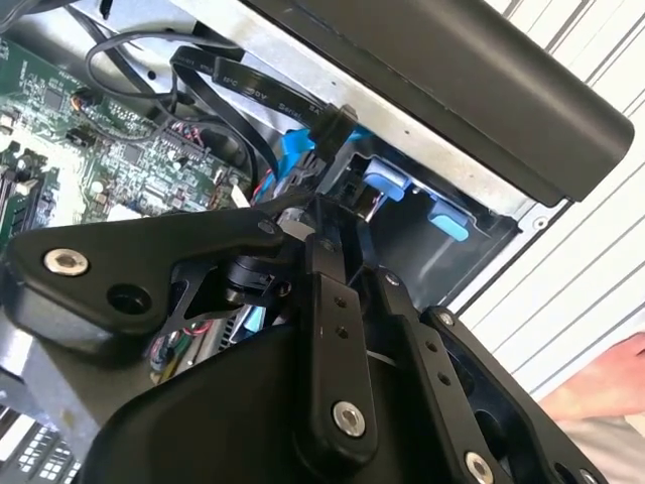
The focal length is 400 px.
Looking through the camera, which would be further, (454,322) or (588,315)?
(588,315)

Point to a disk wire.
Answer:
[252, 96]

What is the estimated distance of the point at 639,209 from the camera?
12.35 inches

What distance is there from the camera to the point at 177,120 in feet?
0.874

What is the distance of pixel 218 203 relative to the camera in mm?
304

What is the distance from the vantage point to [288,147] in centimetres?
15.5

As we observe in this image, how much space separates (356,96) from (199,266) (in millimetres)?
71

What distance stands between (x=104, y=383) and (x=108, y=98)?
26.1 centimetres

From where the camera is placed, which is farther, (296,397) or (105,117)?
(105,117)

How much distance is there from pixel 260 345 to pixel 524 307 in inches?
13.74

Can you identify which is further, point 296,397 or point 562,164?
point 562,164

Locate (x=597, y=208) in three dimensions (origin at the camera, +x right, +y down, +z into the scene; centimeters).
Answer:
(22.0, -2.5, 31.5)

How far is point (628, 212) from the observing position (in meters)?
0.315

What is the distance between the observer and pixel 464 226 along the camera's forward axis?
0.509 ft

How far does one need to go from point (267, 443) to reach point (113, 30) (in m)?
0.192

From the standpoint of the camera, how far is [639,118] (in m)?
0.280

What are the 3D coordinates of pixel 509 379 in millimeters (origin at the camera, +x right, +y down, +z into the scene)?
(48, 36, 102)

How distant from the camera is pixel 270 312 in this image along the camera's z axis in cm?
11.4
